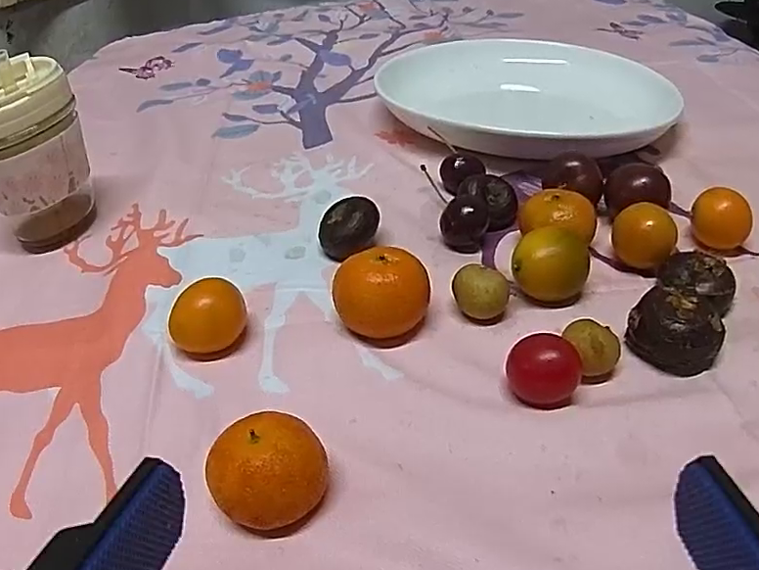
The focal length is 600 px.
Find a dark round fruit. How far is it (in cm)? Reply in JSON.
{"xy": [349, 226], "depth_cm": 32.4}
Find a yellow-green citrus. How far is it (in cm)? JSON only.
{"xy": [549, 263], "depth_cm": 28.3}
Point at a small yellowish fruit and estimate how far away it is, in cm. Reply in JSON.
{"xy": [593, 347], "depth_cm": 24.9}
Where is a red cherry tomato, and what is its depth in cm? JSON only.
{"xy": [543, 368], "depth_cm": 23.7}
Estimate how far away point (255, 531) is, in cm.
20.1
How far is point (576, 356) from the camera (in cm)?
24.0
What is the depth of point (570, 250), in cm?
28.6
